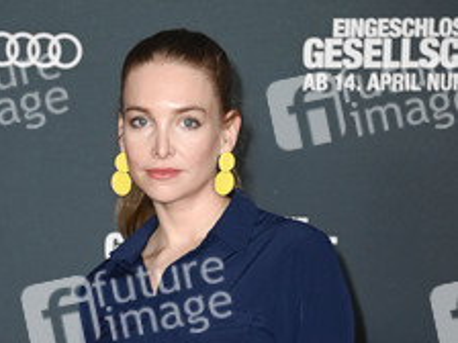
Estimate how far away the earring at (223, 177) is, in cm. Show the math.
Edges: (225, 151), (225, 196)
Real span ≈ 5.9 cm
Span in the image = 196 − 151 = 45 px
Focal length ≈ 3080 px
Distance from the camera = focal length × real span ÷ span in the image = 3080 × 5.9 ÷ 45 = 403.8 cm
